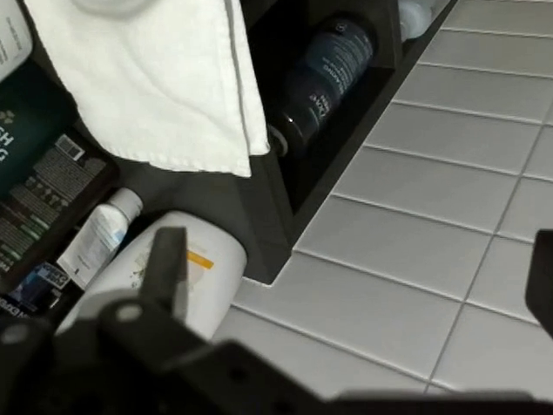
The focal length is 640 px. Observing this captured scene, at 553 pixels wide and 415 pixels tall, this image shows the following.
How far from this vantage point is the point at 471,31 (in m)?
0.757

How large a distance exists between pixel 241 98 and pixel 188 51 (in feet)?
0.153

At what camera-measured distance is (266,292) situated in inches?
22.01

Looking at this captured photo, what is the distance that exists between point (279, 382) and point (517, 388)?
1.370 feet

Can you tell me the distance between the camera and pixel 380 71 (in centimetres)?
69.2

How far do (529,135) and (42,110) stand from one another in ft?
1.467

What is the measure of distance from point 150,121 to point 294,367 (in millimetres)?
221

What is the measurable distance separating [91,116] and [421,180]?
0.313 m

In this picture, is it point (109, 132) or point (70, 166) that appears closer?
point (109, 132)

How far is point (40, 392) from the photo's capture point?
0.102 metres

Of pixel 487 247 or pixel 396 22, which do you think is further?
pixel 396 22

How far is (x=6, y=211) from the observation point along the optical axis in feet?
1.620

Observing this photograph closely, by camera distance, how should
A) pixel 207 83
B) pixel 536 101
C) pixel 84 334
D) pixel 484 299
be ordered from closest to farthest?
pixel 84 334 < pixel 207 83 < pixel 484 299 < pixel 536 101

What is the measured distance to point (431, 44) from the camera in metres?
0.758

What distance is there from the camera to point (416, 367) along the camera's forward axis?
1.592ft

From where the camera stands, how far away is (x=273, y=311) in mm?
544

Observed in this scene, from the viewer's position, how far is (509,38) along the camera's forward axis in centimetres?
73.4

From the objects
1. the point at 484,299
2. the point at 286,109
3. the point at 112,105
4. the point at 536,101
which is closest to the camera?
the point at 112,105

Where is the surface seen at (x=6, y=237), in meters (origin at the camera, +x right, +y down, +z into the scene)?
(-0.210, 0.023, 0.486)

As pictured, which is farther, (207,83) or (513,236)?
(513,236)

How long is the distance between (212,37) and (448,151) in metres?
0.337

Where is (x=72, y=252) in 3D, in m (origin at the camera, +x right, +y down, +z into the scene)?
(-0.170, 0.037, 0.525)

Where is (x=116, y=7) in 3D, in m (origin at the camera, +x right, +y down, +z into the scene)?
(-0.098, -0.122, 0.381)
